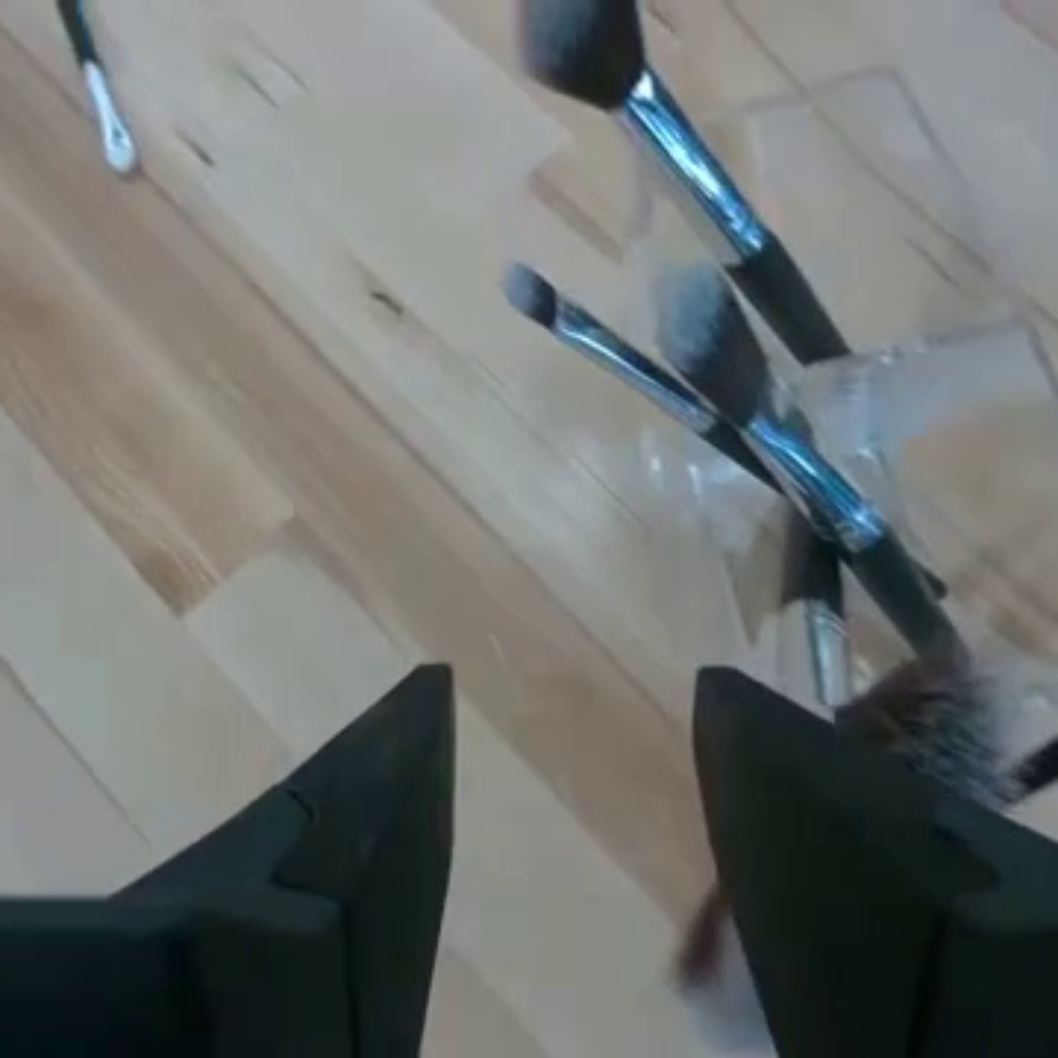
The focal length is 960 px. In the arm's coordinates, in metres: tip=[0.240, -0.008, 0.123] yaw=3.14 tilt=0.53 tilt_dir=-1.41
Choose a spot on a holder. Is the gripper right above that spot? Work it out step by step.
Holder: pixel (924, 442)
Where the gripper would land: (576, 695)
Error right in the image: about 0.091 m
Error up in the image: about 0.065 m
Image right, in the arm's axes = (cos(yaw), sin(yaw)) = (cos(3.14), sin(3.14)) = (-1.000, 0.002)
Image up, in the arm's axes = (-sin(yaw), cos(yaw)) = (-0.002, -1.000)
Move = error right * image right + error up * image up = 0.091 * (-1.000, 0.002) + 0.065 * (-0.002, -1.000) = (-0.091, -0.065) m
Target = tip + move = (0.240, -0.008) + (-0.091, -0.065) = (0.149, -0.073) m
Length of the move = sqrt((-0.091)^2 + (-0.065)^2) = 0.112 m
Lined up (within 0.02 m)? 0.112 >= 0.02, so no
